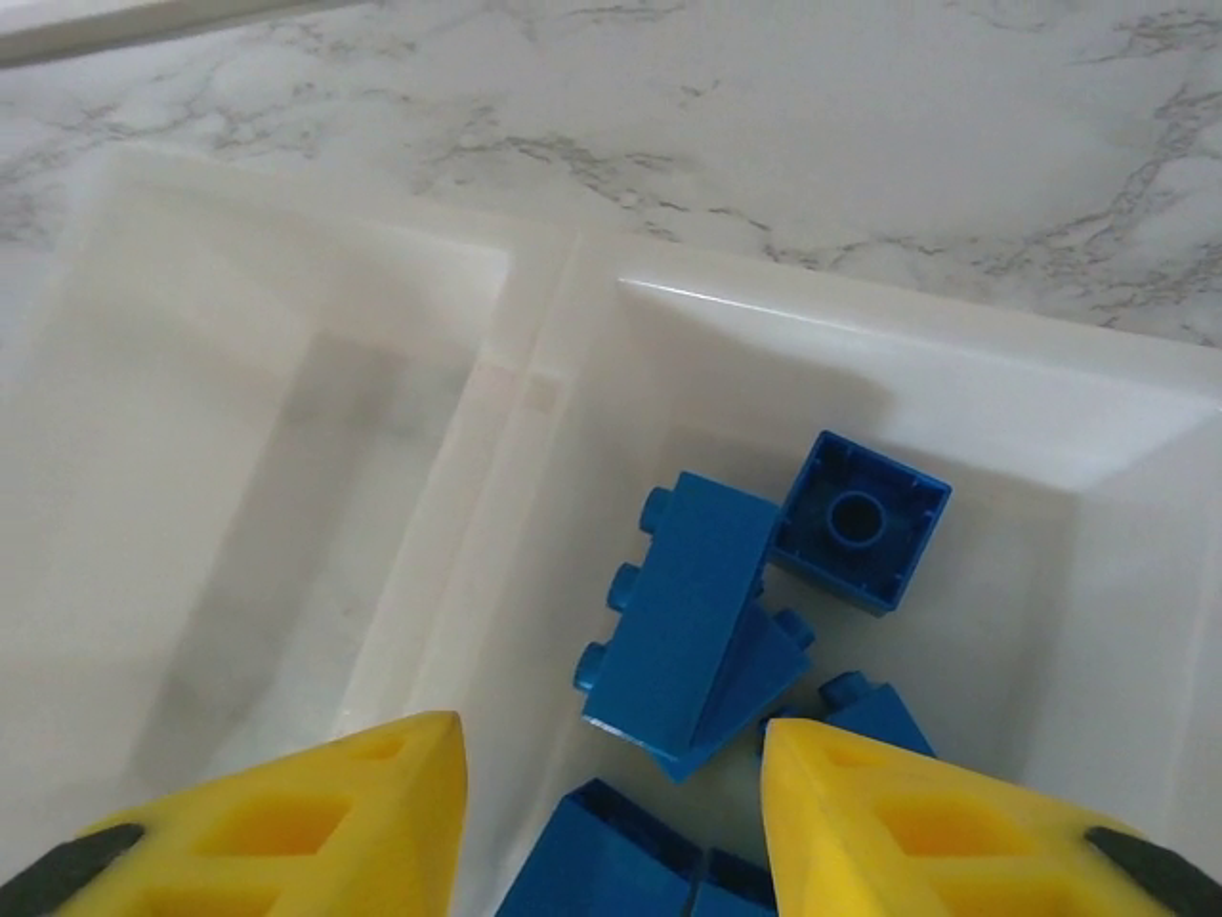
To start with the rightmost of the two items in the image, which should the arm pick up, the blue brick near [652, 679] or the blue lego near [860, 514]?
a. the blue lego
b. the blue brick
a
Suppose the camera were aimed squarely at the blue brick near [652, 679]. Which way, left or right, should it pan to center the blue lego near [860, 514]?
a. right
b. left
a
